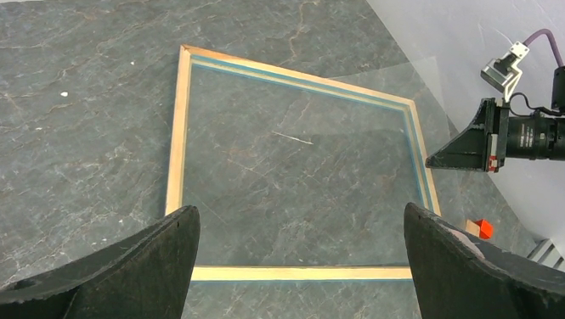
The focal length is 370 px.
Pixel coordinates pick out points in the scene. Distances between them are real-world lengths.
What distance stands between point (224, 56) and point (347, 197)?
0.949ft

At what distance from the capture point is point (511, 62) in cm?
46.7

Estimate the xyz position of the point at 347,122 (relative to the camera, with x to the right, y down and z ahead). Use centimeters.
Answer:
(11.4, -6.4, 63.3)

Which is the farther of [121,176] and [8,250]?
[121,176]

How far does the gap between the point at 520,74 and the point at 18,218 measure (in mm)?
619

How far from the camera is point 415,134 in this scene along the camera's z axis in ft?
2.207

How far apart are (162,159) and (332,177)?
0.250 metres

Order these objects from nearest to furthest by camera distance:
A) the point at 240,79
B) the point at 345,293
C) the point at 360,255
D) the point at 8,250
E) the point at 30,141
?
the point at 8,250
the point at 30,141
the point at 345,293
the point at 360,255
the point at 240,79

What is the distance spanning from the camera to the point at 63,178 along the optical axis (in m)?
0.429

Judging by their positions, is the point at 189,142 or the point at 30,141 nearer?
the point at 30,141

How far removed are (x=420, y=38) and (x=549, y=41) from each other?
10.03 inches

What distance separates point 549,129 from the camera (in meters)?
0.433

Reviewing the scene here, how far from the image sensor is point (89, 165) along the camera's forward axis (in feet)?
1.461

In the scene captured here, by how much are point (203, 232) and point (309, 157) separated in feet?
0.662

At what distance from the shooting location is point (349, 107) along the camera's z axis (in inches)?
25.60

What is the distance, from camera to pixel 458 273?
9.2 centimetres

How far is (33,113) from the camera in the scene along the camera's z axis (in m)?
0.447

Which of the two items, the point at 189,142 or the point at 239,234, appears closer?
the point at 239,234

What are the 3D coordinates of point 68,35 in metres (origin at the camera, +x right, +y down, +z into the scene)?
(-0.285, -0.166, 0.508)

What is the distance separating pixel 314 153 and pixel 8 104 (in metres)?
0.396

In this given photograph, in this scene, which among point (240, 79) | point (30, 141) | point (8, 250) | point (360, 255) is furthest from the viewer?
point (240, 79)

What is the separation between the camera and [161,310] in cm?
11.0

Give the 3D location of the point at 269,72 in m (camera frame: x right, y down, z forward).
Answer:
(-0.020, -0.141, 0.601)
